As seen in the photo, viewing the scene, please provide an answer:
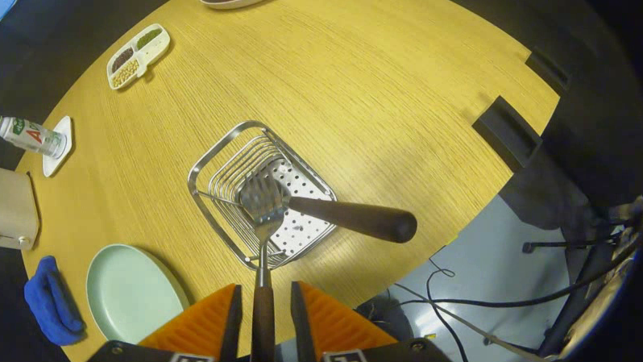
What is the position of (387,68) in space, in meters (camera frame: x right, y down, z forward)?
(0.082, -0.147, 0.277)

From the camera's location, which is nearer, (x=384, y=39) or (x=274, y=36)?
(x=384, y=39)

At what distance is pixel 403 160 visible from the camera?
0.244m

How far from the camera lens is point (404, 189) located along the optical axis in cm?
23.6

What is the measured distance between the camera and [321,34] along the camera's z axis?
309 millimetres

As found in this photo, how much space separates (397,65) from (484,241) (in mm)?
925

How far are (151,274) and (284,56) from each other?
0.355 meters

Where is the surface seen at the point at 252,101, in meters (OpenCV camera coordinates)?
(-0.079, -0.109, 0.294)

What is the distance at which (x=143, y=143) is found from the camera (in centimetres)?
31.2

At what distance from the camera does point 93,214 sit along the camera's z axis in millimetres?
298

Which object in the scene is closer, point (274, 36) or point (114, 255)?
point (114, 255)

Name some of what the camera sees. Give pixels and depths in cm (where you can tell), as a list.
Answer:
- cream toaster (5, 208)
- small bottle (27, 135)
- spoon (362, 218): 10.3 cm
- fork (263, 200)
- divided snack dish (138, 56): 36.8 cm
- blue cloth (51, 303)

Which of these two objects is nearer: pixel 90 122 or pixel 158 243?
pixel 158 243

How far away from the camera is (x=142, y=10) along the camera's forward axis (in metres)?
0.432

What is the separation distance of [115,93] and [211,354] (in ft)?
1.761

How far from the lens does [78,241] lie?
290 millimetres

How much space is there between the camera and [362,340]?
0.085m

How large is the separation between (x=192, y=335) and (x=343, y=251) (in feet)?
0.542
